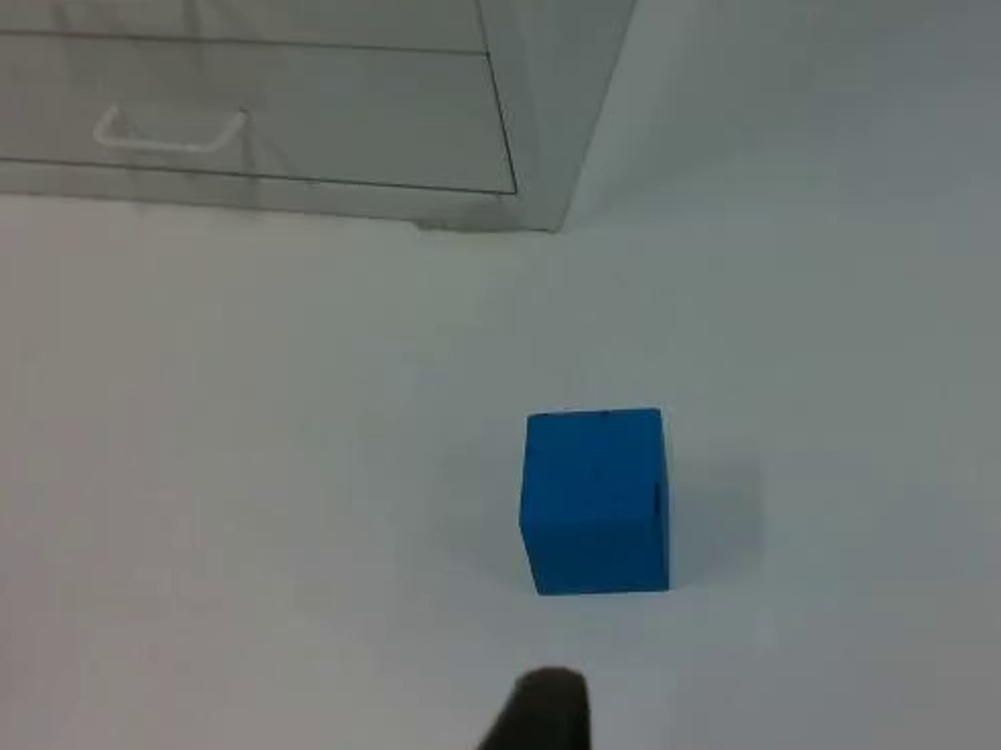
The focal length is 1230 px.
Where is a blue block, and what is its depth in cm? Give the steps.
Location: (598, 499)
Opposite edges: (591, 409), (597, 592)
Span in the image = sqrt((597 - 591)^2 + (592 - 409)^2) = 183 px
Real span: about 6.6 cm
Distance from the camera = focal length * real span / span in the image = 1230 * 6.6 / 183 = 44.4 cm
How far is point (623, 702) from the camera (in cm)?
42.1
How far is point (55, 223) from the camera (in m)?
0.61
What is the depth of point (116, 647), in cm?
45.0
